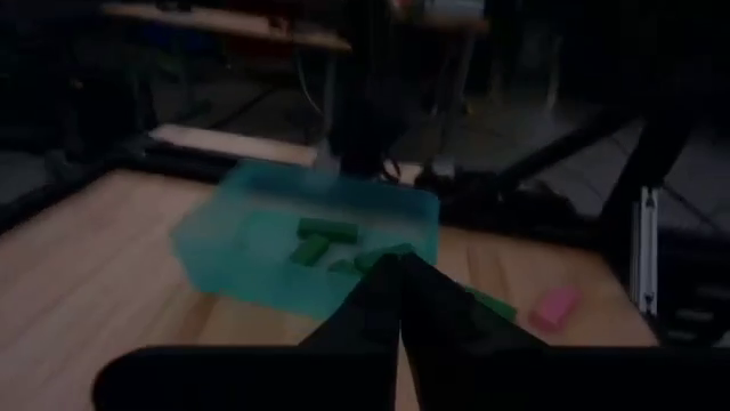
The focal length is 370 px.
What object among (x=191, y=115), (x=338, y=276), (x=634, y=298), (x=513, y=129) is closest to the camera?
(x=338, y=276)

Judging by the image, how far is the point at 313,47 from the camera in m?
2.483

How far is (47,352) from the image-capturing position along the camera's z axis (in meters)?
0.303

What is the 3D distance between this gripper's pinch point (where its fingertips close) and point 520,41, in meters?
0.171

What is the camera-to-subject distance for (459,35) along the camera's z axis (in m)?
2.207

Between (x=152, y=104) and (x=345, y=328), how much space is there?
2.662 m

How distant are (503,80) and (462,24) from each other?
7.067 feet

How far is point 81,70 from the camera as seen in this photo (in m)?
2.057

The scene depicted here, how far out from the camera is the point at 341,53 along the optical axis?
260.8cm

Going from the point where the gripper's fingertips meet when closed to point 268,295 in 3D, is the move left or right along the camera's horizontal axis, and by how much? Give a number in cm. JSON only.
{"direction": "left", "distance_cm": 10.5}

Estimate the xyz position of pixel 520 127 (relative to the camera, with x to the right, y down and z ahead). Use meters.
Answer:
(1.449, -0.772, 3.480)

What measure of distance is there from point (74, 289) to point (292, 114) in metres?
2.932

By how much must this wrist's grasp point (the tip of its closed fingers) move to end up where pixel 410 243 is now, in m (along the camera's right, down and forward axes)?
(0.044, 0.025, 0.358)

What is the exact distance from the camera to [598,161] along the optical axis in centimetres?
300.5

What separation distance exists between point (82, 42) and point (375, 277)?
370.7cm

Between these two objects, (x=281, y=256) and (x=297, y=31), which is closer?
(x=281, y=256)

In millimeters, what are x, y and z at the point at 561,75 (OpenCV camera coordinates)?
(112, -76, 211)

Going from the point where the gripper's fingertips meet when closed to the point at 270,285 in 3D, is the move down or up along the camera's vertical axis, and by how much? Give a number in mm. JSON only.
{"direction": "down", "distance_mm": 53}

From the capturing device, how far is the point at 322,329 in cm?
6.5

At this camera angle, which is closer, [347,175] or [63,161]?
[347,175]

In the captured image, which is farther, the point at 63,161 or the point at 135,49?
the point at 135,49

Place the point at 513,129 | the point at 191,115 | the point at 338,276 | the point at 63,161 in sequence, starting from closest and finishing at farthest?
the point at 338,276 < the point at 63,161 < the point at 191,115 < the point at 513,129

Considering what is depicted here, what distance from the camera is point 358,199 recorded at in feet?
1.607

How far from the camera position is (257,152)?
658mm

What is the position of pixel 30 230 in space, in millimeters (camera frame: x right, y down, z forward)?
(-394, 25, 426)

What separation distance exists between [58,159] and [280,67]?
6.672 ft

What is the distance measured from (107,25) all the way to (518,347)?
3644 millimetres
